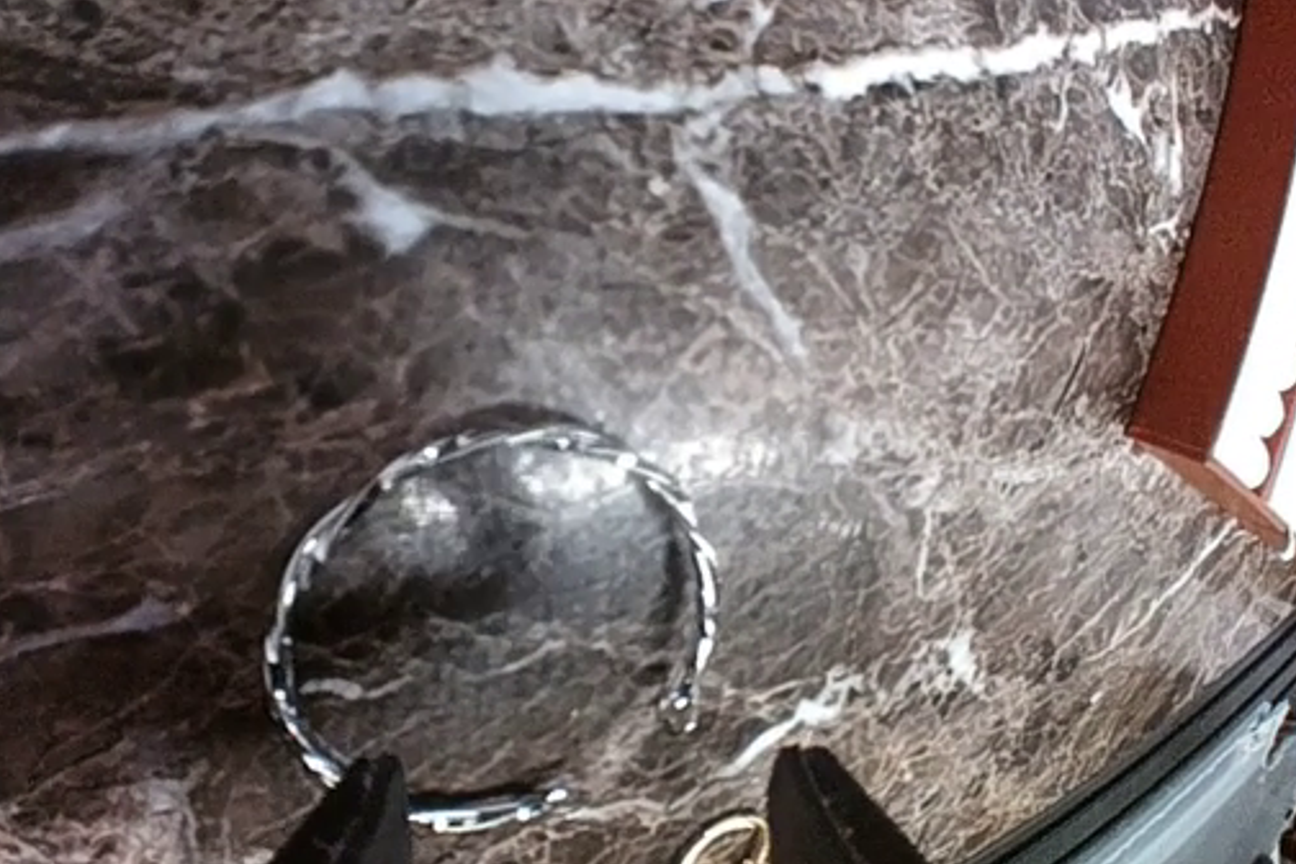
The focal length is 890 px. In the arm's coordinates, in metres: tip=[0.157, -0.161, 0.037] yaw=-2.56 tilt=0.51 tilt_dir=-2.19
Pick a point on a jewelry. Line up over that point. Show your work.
Jewelry: pixel (466, 813)
Spot straight below the gripper: (497, 674)
Gap right in the image ≈ -0.007 m
Gap up in the image ≈ -0.025 m
Image right, in the arm's axes = (cos(yaw), sin(yaw)) = (cos(-2.56), sin(-2.56)) = (-0.836, -0.549)
Image up, in the arm's axes = (-sin(yaw), cos(yaw)) = (0.549, -0.836)
Move = gap right * image right + gap up * image up = -0.007 * (-0.836, -0.549) + (-0.025) * (0.549, -0.836) = (-0.008, 0.025) m
Target = tip + move = (0.157, -0.161) + (-0.008, 0.025) = (0.149, -0.136) m
Length of the move = sqrt((-0.008)^2 + 0.025^2) = 0.026 m
Already lined up (within 0.02 m)? 0.026 >= 0.02, so no
